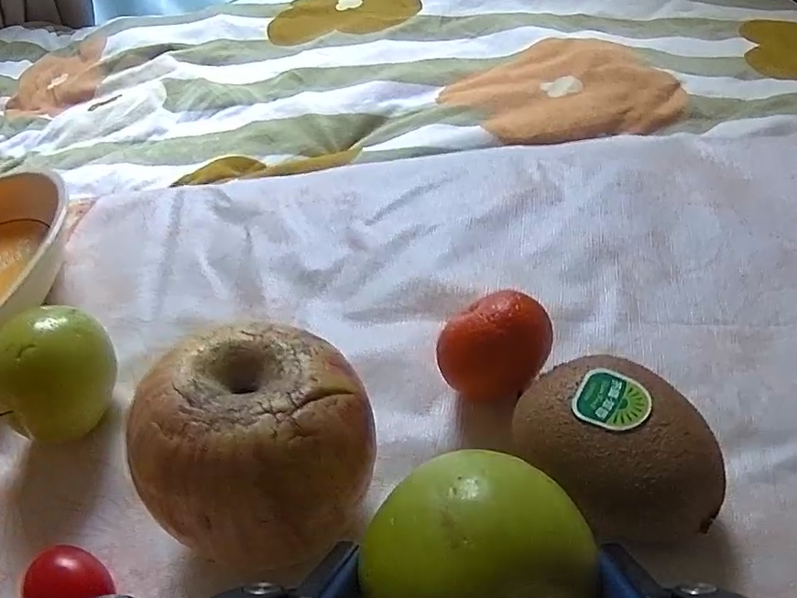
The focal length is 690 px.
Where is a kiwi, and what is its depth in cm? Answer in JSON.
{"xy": [617, 438], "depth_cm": 17.7}
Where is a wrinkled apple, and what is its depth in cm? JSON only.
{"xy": [251, 447], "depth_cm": 15.8}
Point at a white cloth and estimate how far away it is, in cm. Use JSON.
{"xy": [649, 245], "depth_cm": 27.7}
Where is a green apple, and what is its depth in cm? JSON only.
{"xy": [480, 570], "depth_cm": 11.4}
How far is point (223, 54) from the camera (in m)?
0.932
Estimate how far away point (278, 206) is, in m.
0.321
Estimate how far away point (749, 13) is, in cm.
89.7
